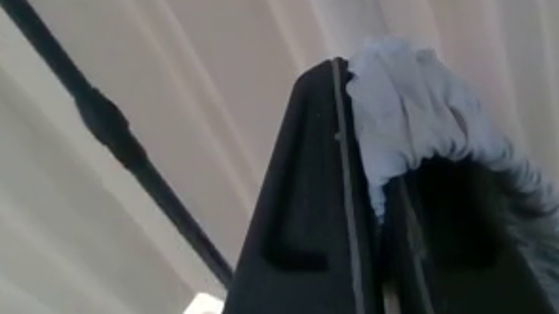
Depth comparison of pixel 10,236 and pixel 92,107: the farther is pixel 10,236.
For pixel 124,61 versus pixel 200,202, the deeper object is pixel 200,202.
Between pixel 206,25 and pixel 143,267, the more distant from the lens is pixel 143,267.
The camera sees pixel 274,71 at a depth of 77.1cm.
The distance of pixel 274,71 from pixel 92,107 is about 28.3cm.
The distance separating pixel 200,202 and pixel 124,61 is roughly 29.2cm.
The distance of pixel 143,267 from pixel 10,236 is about 22.5cm.
